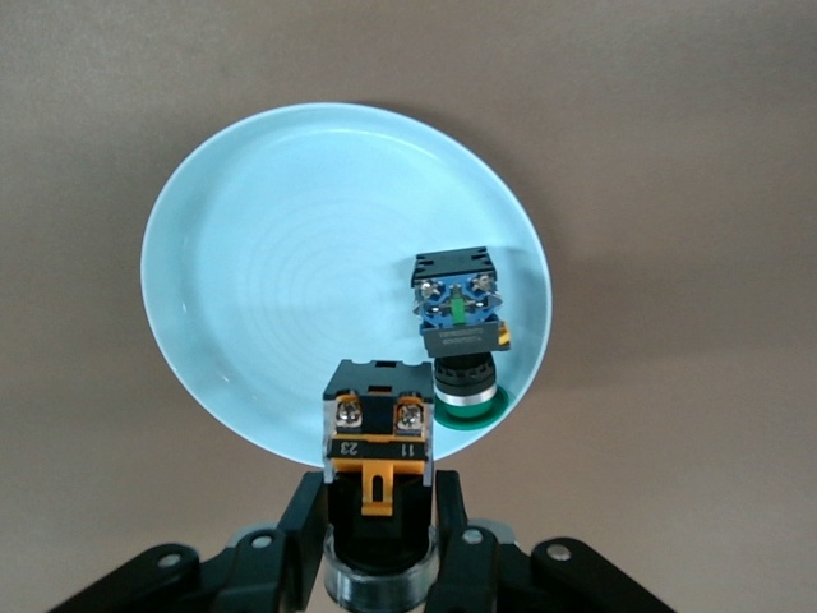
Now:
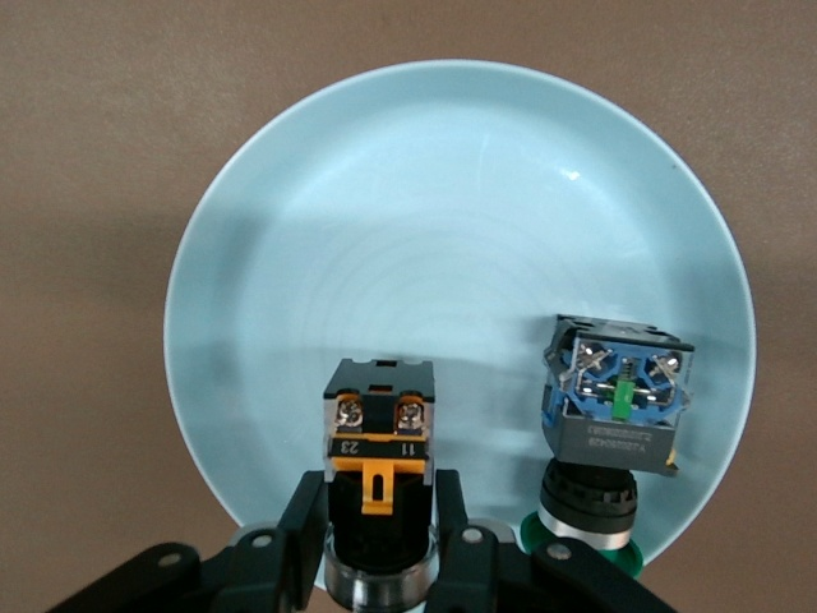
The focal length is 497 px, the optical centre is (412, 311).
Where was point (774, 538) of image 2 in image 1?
[610, 365]
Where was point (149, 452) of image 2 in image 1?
[177, 409]
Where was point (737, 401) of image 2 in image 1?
[544, 289]
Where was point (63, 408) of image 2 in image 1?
[108, 395]
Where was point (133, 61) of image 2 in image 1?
[53, 147]
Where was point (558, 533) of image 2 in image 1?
[448, 403]
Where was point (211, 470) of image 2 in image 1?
[218, 413]
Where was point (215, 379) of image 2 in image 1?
[200, 354]
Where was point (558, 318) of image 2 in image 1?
[416, 257]
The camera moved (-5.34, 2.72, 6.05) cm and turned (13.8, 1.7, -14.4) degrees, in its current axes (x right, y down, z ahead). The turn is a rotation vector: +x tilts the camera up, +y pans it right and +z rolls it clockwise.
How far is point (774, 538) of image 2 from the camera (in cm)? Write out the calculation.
Same point in image 1: (610, 365)
Lens distortion: small
With the camera's turn undone = (610, 365) rotated by (-13.8, -1.7, 14.4) degrees = (570, 539)
Disparity in x = 570 - 774 = -204 px
Pixels from centre = 570 - 412 = 158 px
Depth = (focal length * move right - pixels from centre * move ahead) / disparity = (497 * (-5.34) - 158 * 6.05) / (-204) = (-2653.98 - 955.9) / (-204) = -3609.88 / (-204) = 17.7 cm
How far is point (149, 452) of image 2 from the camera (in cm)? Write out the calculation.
Same point in image 1: (177, 409)
Lens distortion: small
With the camera's turn undone = (177, 409) rotated by (-13.8, -1.7, 14.4) degrees = (108, 472)
Disparity in x = 108 - 149 = -41 px
Pixels from centre = 108 - 412 = -304 px
Depth = (focal length * move right - pixels from centre * move ahead) / disparity = (497 * (-5.34) - (-304) * 6.05) / (-41) = (-2653.98 - (-1839.2)) / (-41) = -814.78 / (-41) = 19.9 cm
